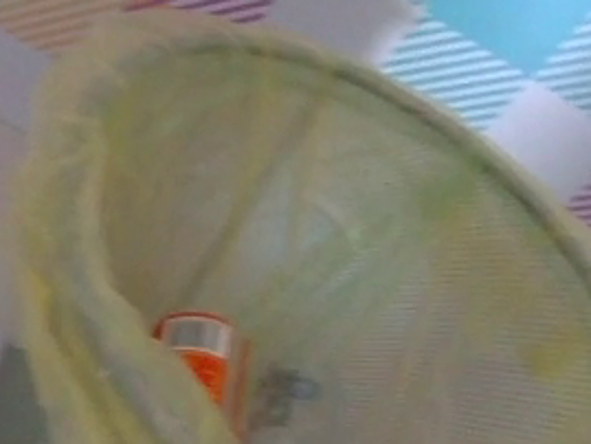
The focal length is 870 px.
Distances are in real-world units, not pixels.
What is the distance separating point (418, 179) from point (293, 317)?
0.11 m

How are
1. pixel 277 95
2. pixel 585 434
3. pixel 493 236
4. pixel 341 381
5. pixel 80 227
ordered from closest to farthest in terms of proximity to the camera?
pixel 80 227 < pixel 585 434 < pixel 277 95 < pixel 493 236 < pixel 341 381

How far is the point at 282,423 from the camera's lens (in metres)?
0.46

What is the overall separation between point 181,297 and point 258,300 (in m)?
0.04

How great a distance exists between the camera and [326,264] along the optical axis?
481 millimetres

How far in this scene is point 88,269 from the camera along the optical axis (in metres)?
0.24

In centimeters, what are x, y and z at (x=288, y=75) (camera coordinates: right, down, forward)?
(-0.4, -6.7, 40.8)

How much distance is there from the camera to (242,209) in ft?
1.51

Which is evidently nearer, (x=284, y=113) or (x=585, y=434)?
(x=585, y=434)

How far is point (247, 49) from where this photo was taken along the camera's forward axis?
386mm

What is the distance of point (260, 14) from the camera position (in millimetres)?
605

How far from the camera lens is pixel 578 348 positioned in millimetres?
406

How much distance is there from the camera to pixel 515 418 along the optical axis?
419 mm

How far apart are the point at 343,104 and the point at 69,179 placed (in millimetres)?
196

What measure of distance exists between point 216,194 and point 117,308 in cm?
21.2

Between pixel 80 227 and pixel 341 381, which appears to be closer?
pixel 80 227

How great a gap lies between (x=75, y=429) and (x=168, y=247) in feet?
0.73

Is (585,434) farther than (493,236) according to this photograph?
No

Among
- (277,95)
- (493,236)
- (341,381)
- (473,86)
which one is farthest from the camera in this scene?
(473,86)

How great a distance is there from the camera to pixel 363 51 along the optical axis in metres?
0.61

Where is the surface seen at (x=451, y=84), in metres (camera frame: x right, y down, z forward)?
(0.106, -0.094, 0.619)

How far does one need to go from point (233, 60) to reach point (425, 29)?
0.25 meters

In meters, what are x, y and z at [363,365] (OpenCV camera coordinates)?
(0.038, 0.082, 0.491)
